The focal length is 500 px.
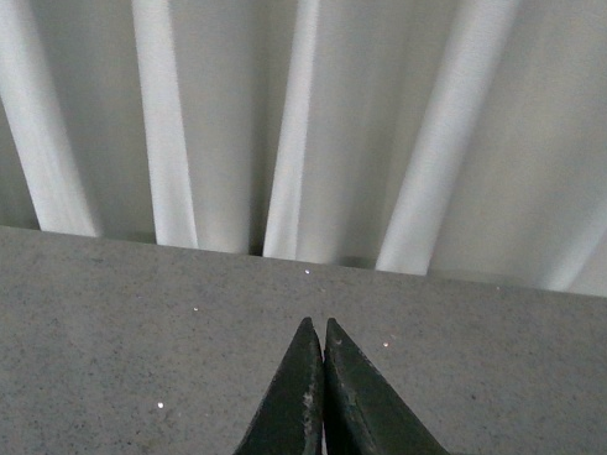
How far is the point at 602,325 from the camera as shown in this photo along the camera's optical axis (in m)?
0.54

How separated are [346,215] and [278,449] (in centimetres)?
48.9

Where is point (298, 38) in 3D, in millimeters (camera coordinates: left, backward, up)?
(5, -408, 155)

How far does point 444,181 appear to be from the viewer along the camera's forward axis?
48.4 cm

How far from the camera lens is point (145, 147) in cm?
51.9

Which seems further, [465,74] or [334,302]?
[334,302]

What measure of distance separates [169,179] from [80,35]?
0.523 ft

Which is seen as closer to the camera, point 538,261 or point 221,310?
point 221,310

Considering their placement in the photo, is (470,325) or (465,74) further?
(470,325)

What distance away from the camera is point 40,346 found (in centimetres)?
42.5

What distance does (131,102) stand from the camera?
0.49m

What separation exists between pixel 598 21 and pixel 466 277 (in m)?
0.29

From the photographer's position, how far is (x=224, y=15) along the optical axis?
414 mm

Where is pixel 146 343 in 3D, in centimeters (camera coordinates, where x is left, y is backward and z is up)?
(14.5, -44.4, -10.7)

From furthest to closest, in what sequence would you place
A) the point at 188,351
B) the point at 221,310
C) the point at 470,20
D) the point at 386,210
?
the point at 386,210 > the point at 221,310 > the point at 188,351 > the point at 470,20

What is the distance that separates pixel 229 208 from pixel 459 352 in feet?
0.90

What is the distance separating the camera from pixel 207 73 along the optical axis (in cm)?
43.4

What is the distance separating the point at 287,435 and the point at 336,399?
1.5 centimetres

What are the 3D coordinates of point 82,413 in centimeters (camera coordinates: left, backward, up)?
(17.6, -37.7, -14.8)

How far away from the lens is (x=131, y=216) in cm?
58.2

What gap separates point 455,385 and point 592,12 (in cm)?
33.8

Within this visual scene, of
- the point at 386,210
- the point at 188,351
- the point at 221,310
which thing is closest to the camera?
the point at 188,351

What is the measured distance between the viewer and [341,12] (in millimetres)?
395
